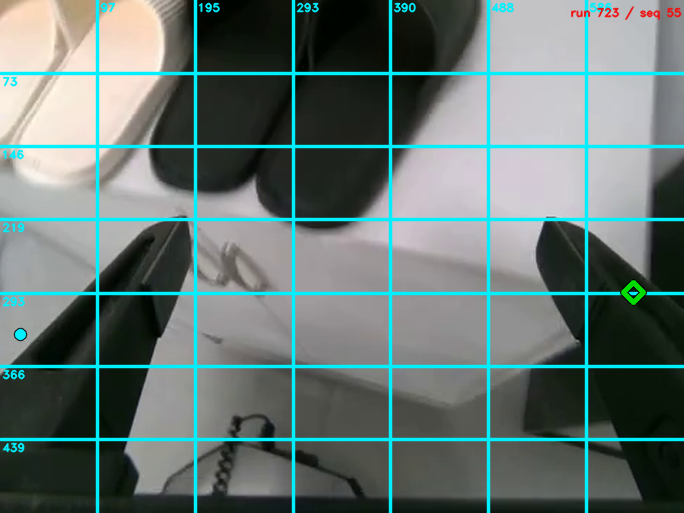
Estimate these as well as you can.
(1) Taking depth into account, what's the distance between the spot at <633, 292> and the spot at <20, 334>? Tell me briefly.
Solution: The estimated distance from the spot at <20, 334> to the spot at <633, 292> is 118.5 cm.
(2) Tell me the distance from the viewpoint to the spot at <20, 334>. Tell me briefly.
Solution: From the viewpoint of this photo, the spot at <20, 334> is 99.3 cm away.
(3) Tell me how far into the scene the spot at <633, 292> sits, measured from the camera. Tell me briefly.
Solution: The depth of the spot at <633, 292> is 9.6 cm.
